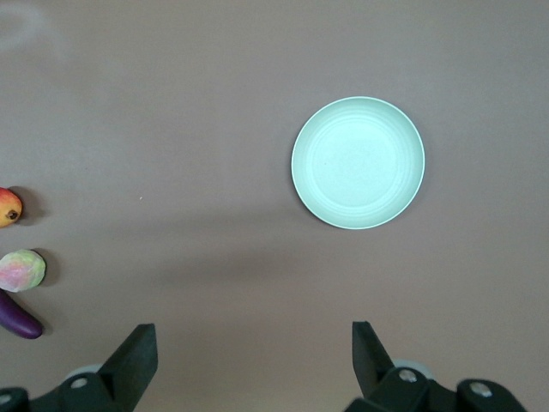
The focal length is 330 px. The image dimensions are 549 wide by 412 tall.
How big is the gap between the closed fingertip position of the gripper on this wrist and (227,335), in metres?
0.53

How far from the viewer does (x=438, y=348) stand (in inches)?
24.46

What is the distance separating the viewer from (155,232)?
633mm

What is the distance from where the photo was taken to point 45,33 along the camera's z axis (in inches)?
23.76

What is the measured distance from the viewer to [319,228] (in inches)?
24.01

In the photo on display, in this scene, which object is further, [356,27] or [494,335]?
[494,335]

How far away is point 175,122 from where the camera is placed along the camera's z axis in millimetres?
605

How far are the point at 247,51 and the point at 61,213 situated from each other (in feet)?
1.55

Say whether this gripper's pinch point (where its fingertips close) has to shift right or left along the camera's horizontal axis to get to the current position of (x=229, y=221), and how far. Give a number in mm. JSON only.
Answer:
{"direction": "left", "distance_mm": 77}

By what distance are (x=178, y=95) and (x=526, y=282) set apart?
71.4 centimetres

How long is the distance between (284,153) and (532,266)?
489 mm

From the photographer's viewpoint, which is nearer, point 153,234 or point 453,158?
point 453,158

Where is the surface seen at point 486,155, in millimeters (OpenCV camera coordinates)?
(366, -90, 572)

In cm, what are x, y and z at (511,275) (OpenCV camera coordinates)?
(42.5, 12.4, 59.5)

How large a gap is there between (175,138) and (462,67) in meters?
0.52

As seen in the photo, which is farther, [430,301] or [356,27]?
[430,301]

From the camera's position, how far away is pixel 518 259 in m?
0.59

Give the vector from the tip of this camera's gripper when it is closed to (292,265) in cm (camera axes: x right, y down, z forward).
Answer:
(4.1, 4.9, 45.9)

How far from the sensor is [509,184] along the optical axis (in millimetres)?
575

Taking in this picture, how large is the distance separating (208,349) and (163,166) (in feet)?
1.21

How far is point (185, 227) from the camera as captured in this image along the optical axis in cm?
62.8

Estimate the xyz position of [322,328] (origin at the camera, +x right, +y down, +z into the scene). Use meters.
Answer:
(0.089, 0.231, 0.633)

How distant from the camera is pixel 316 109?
22.99 inches

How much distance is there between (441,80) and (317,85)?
0.21 metres

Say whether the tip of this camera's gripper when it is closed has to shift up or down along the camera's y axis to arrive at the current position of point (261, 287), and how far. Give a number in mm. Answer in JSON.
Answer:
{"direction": "down", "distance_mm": 94}
